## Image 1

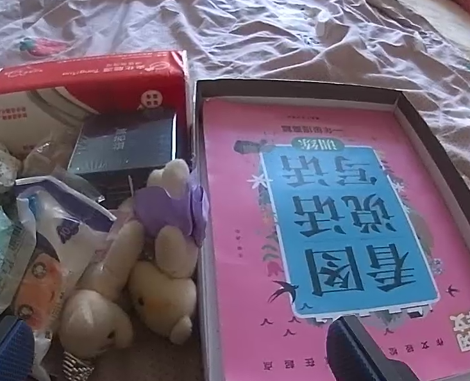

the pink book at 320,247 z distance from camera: 27.6 centimeters.
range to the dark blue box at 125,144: 26.2 centimeters.
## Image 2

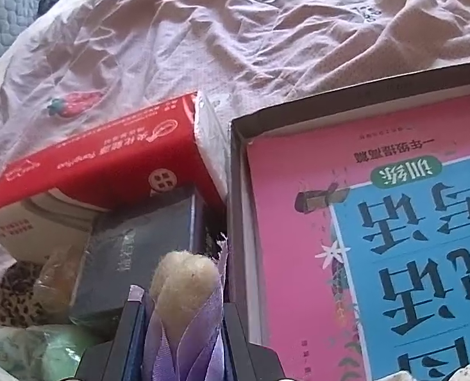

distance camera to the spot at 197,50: 45.7 centimeters.
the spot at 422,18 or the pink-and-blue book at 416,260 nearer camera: The pink-and-blue book at 416,260.
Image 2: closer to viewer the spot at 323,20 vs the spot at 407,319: The spot at 407,319.
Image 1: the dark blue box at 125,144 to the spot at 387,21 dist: 58.8 centimeters.
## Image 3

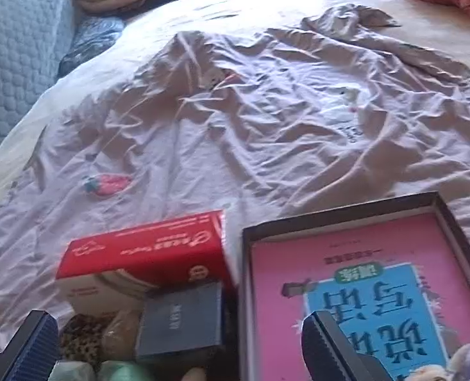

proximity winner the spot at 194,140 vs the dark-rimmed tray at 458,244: The dark-rimmed tray at 458,244.
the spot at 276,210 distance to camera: 47.4 centimeters.
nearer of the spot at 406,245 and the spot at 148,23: The spot at 406,245.
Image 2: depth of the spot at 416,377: 16.1 centimeters.
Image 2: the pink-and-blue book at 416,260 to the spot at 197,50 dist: 35.9 centimeters.
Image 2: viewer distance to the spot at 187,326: 9.0 centimeters.
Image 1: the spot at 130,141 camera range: 26.3 centimeters.
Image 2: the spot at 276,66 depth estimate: 39.2 centimeters.
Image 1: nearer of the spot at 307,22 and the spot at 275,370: The spot at 275,370.
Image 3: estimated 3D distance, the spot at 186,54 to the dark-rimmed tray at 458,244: 62.7 centimeters.
